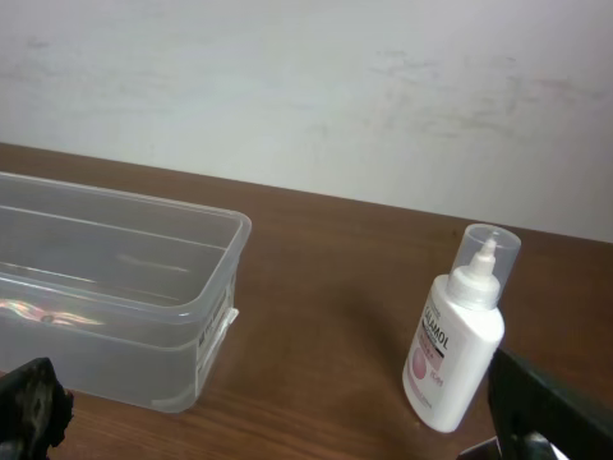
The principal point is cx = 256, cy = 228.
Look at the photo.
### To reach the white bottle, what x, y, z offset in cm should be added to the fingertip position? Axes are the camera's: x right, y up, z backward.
11.9, -2.5, -14.6

